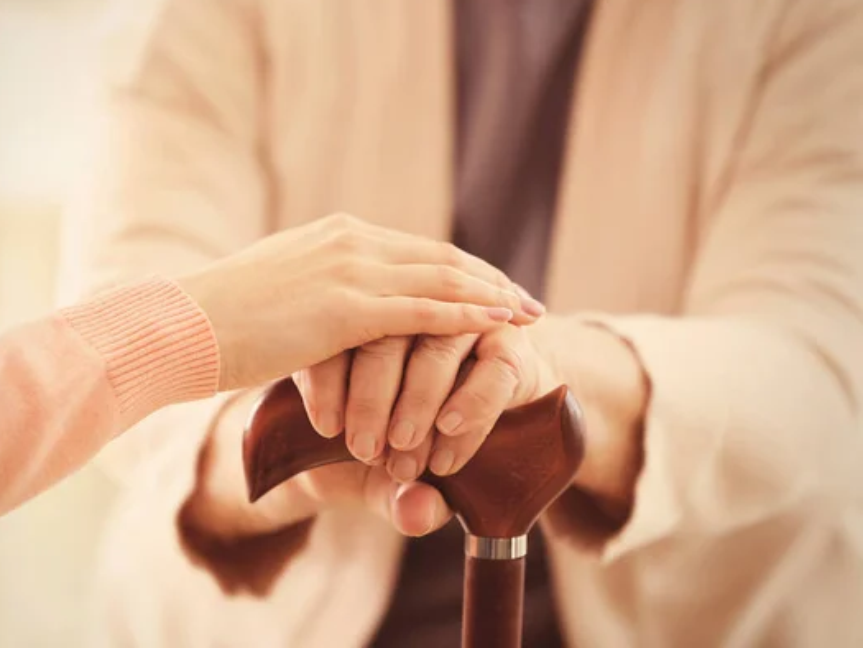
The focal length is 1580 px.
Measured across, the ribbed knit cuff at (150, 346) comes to 6.1 cm.
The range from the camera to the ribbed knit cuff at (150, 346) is 62.9 cm.
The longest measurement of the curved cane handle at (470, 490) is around 13.5 cm.
